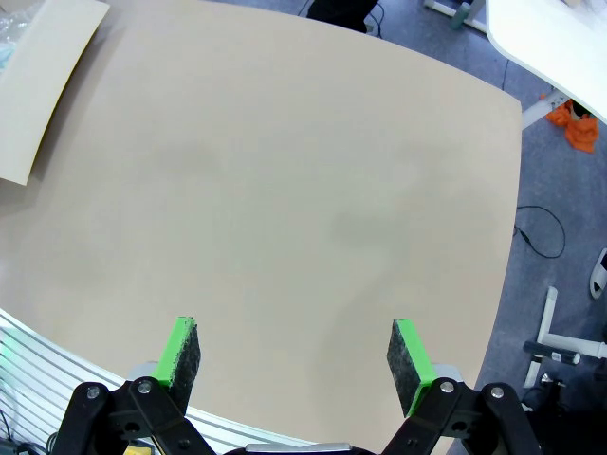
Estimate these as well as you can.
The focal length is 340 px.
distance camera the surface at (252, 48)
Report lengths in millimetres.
~465 mm
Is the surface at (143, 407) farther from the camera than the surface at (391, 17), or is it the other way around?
The surface at (391, 17)
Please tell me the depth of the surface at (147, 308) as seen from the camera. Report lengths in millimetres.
~415 mm
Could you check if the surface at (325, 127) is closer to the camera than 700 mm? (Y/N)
Y
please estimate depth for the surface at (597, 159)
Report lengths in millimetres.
~1550 mm
